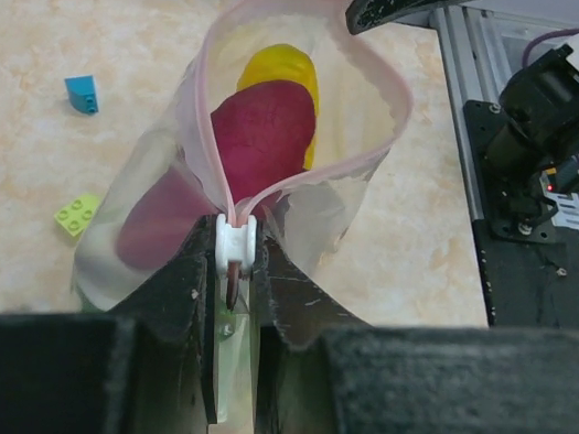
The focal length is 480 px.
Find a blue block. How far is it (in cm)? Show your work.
Pixel: (81, 88)
Endpoints: (78, 77), (84, 112)
Size in pixels = sqrt((84 - 78)^2 + (112 - 77)^2) = 36 px
Actual size: about 3.9 cm
Depth = focal length * actual size / size in pixels = 480 * 3.9 / 36 = 52.0 cm
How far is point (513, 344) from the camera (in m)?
0.032
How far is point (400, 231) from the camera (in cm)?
49.8
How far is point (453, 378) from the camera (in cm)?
3.0
